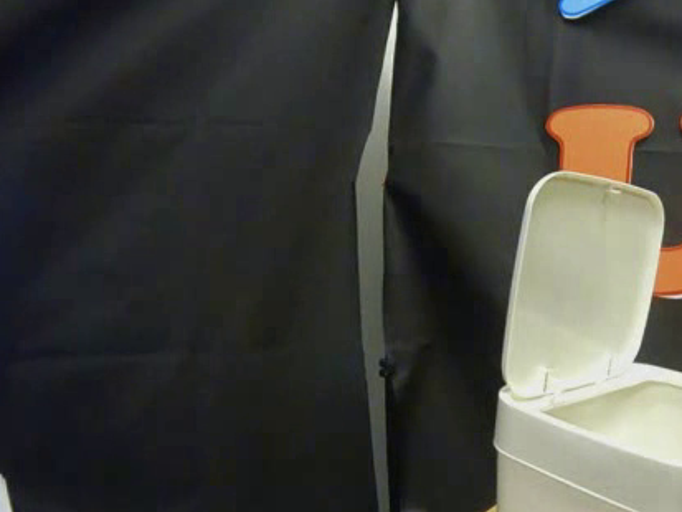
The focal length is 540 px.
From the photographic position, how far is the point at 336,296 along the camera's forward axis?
86.0 centimetres

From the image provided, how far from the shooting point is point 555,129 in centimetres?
71.2

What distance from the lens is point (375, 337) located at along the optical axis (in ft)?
2.902

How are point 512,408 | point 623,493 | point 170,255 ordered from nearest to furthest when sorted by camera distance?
point 623,493
point 512,408
point 170,255

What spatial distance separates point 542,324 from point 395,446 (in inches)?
24.72

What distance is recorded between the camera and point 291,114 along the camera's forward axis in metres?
0.823

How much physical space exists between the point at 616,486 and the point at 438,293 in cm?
59.7

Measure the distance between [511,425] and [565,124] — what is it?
56.5 centimetres

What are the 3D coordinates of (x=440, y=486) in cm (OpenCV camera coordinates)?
(15.5, 45.2, 82.6)

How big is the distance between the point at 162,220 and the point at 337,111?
33.7 centimetres

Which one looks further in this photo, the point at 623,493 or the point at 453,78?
the point at 453,78

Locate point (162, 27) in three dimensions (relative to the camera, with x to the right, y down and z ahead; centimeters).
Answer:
(-30.4, -39.9, 71.5)

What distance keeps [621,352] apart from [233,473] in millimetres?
639

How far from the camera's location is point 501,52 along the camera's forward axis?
2.568ft

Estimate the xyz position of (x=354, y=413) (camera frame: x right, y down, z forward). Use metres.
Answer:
(0.014, 0.301, 0.868)

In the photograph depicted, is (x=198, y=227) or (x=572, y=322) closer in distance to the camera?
(x=572, y=322)

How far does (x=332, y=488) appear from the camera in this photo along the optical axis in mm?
846

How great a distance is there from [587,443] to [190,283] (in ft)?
2.064

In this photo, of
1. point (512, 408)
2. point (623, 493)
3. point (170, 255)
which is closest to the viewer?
point (623, 493)

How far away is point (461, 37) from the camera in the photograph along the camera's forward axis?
2.710ft

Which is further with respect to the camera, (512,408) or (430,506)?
(430,506)

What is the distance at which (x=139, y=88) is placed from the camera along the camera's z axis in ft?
2.336

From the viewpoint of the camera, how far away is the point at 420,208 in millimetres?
835
